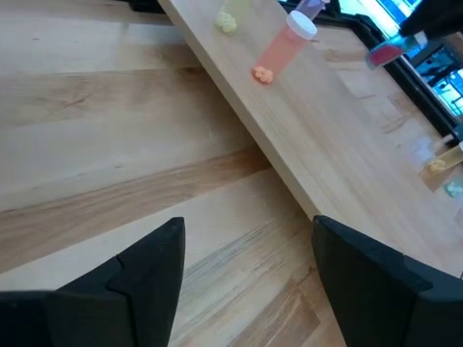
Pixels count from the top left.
Operator: In the camera's picture, would you move the gripper up or down to point at the pink bottle at x=299, y=30?
Robot: Head up to aim at the pink bottle at x=299, y=30.
Operator: Do I correct left or right to get aligned with the pink bottle at x=299, y=30?
Robot: For the pink bottle at x=299, y=30, it's right.
